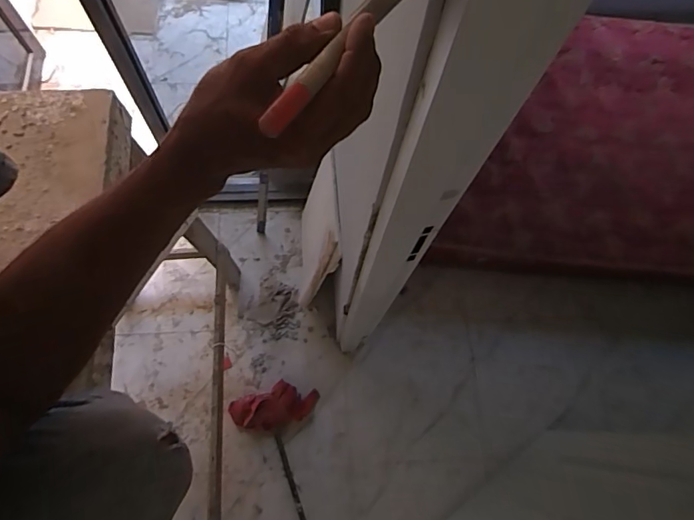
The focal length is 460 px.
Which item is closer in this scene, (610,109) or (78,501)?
(78,501)

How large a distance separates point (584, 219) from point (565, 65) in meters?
0.737

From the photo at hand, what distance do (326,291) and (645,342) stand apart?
1.379 metres

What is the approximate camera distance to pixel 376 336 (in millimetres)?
1796

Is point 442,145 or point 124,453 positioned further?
point 442,145

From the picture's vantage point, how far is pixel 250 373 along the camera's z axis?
1.666m

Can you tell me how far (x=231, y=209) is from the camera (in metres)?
1.845

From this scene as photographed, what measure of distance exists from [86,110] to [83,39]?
1701 millimetres

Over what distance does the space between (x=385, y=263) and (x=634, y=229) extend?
52.46 inches

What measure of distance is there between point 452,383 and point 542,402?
47.7 centimetres

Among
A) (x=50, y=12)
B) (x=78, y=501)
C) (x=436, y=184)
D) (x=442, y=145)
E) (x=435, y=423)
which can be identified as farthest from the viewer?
(x=50, y=12)

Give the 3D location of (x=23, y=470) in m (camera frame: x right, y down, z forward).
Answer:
(-0.224, 0.146, 0.318)

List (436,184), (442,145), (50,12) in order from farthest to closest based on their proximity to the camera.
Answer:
(50,12) → (436,184) → (442,145)

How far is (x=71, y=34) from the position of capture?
207.9 centimetres

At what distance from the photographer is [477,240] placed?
166.6cm

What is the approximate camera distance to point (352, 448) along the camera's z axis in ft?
5.154

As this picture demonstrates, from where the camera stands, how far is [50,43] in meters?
2.045

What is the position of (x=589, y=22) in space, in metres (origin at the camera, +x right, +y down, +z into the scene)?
(1.051, -1.030, 2.006)

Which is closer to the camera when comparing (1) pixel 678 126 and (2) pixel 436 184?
(2) pixel 436 184

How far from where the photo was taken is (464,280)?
1.820 meters

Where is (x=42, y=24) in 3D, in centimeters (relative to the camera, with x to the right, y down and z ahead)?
(-135.7, -105.2, 204.7)

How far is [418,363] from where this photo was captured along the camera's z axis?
67.96 inches

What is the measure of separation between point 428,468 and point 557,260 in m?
0.845
